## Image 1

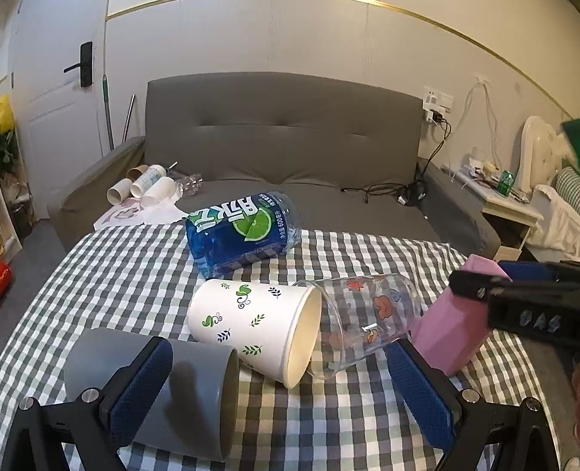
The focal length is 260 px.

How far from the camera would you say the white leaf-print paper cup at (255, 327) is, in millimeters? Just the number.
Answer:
148
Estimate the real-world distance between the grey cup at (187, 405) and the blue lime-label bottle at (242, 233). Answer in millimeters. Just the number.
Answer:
171
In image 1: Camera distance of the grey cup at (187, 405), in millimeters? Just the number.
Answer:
95
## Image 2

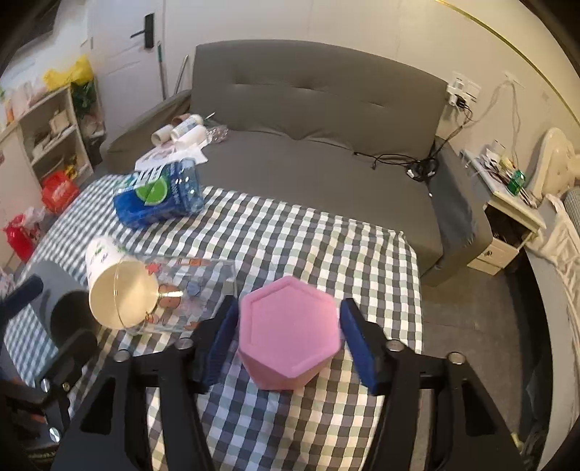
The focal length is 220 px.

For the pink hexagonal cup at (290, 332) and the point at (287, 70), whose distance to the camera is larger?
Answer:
point at (287, 70)
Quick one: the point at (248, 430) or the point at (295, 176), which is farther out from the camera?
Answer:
point at (295, 176)
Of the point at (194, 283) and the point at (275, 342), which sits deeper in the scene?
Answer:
point at (194, 283)
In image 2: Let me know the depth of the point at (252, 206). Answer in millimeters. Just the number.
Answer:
287
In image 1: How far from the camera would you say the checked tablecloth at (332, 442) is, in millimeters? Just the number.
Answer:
135
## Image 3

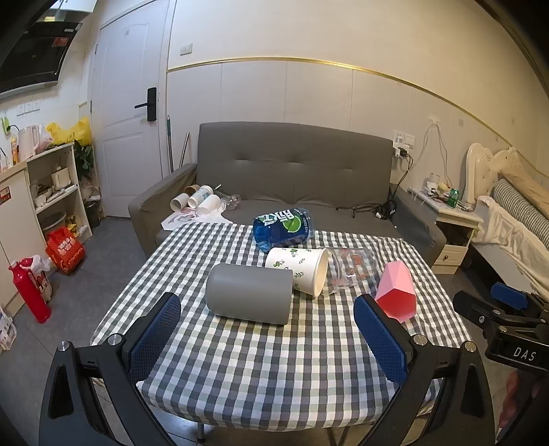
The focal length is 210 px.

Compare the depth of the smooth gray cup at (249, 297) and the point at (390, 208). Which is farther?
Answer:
point at (390, 208)
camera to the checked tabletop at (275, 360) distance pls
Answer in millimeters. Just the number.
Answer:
213
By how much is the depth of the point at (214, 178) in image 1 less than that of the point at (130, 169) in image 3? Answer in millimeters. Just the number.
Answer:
351
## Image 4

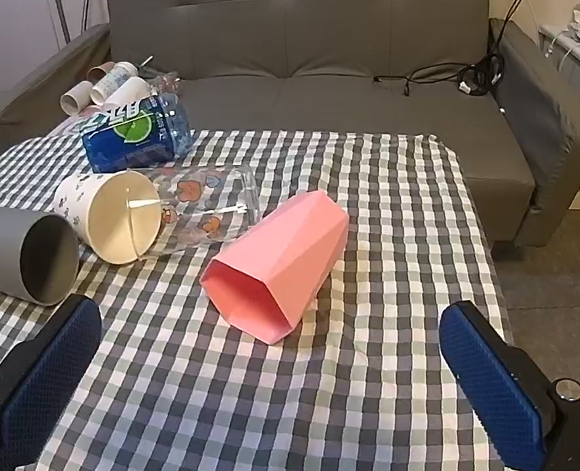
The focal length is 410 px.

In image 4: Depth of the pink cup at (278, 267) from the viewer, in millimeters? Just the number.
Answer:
231
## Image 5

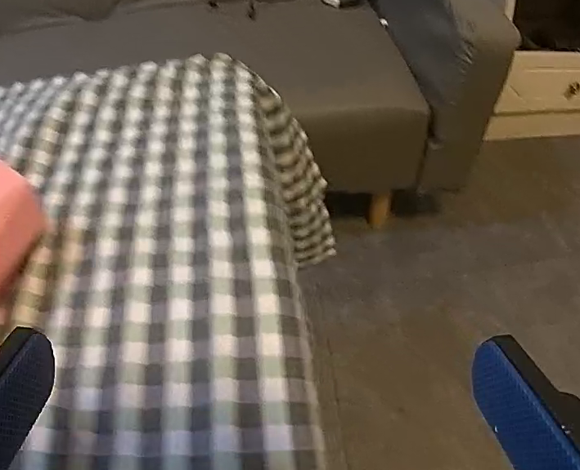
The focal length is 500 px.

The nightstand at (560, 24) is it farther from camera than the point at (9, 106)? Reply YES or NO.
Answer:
YES.
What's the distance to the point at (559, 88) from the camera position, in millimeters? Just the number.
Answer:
1016
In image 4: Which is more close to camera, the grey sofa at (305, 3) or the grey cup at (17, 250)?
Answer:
grey cup
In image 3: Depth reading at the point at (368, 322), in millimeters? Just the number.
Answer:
89
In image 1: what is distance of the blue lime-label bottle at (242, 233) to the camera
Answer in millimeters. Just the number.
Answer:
247
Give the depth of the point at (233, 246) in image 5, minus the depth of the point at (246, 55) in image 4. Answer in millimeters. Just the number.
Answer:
-844
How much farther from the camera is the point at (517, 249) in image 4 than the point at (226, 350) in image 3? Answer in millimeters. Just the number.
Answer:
724
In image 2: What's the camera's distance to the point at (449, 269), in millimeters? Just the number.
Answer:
585
